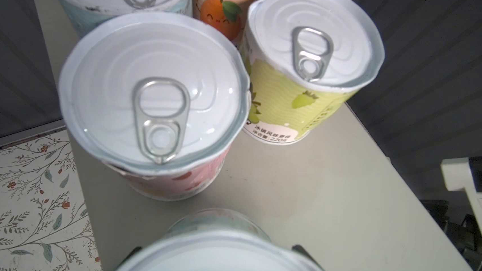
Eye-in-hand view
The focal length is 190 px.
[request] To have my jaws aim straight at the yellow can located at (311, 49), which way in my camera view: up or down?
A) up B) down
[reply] A
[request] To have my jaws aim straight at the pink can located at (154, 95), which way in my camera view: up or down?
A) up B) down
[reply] A
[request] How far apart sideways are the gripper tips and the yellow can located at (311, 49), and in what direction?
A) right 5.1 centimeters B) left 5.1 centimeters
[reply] A
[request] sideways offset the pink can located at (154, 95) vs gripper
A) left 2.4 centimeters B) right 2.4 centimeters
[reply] A
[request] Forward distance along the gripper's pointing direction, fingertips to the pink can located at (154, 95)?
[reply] 1.7 centimeters
